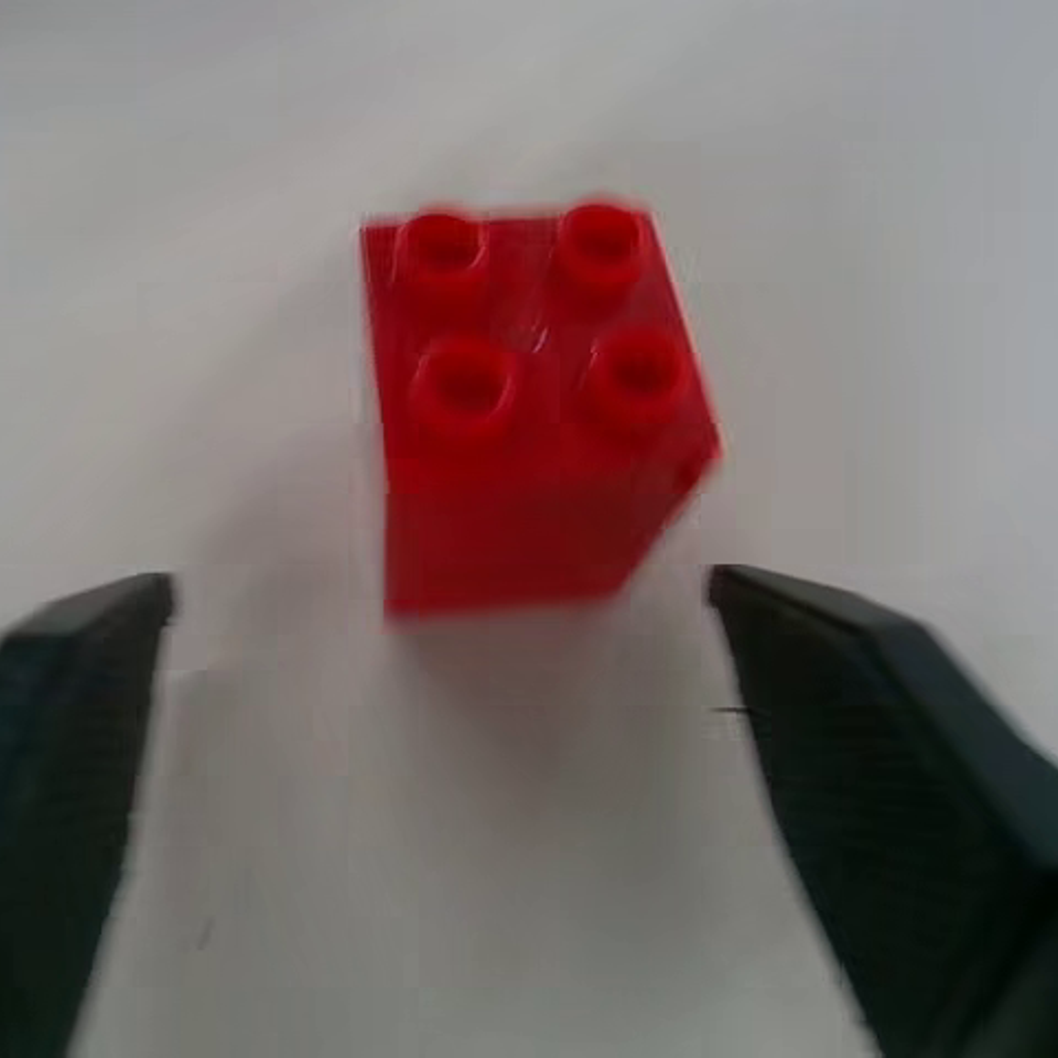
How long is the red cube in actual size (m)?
0.048
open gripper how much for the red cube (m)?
0.032
